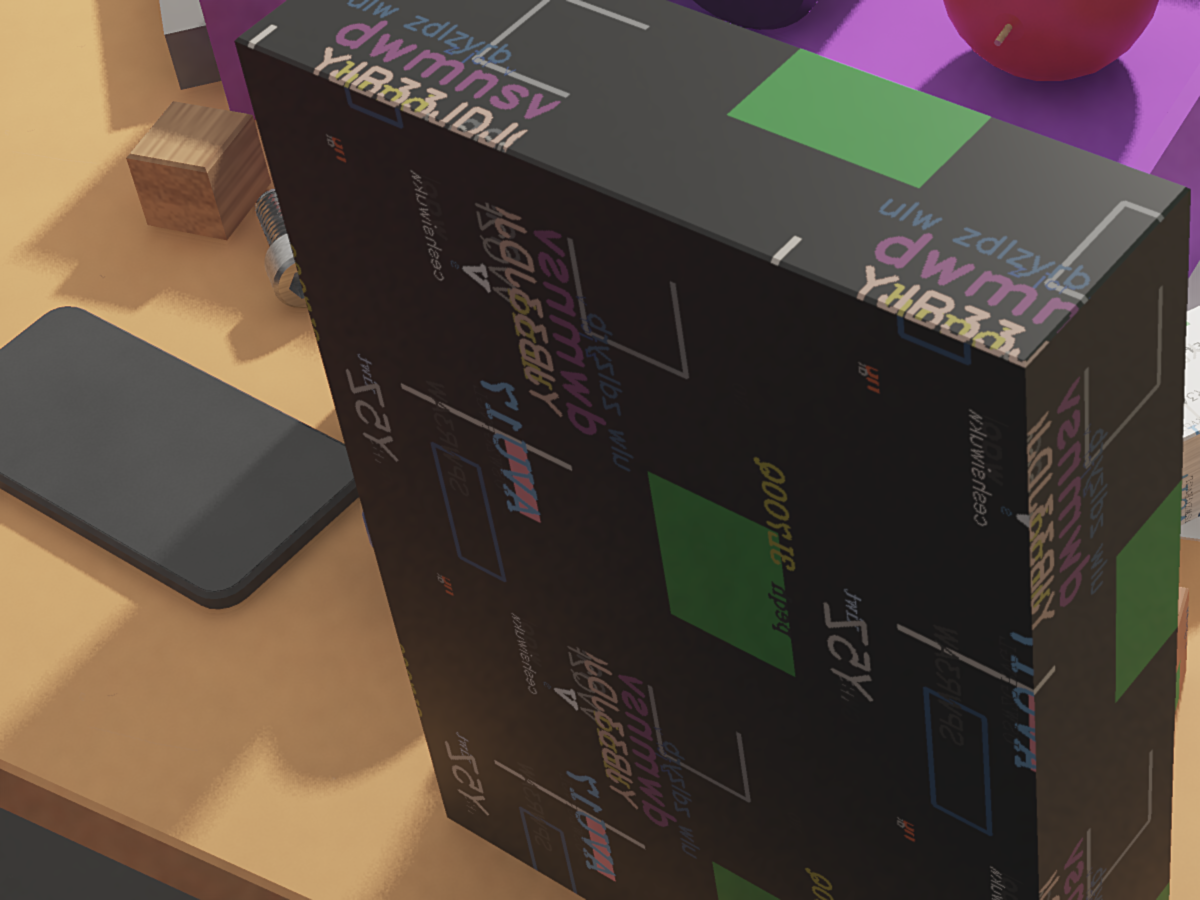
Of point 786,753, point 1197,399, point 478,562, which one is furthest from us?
point 1197,399

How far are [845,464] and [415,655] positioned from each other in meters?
0.22

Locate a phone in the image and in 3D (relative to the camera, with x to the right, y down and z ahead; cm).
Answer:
[161, 458], at (-14.9, 0.3, 91.5)

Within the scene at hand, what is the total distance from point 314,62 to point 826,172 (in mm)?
123

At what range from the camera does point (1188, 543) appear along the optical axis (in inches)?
33.00

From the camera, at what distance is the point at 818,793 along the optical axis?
64.4 cm

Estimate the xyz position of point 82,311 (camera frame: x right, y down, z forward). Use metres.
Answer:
(-0.188, -0.050, 0.976)

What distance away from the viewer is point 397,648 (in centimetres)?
85.0

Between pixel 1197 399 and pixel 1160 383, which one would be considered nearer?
pixel 1160 383

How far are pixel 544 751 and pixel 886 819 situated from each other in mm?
127

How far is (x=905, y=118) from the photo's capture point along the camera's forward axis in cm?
55.0

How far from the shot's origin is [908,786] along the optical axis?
615mm

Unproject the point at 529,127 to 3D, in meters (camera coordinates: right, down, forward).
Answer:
(-0.015, -0.068, 0.564)

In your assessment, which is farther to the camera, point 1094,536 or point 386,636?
point 386,636

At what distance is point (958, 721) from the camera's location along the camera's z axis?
58.4 centimetres

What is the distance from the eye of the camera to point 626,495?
0.61 m

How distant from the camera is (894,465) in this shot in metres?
0.54

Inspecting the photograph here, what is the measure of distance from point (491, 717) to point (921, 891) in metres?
0.14
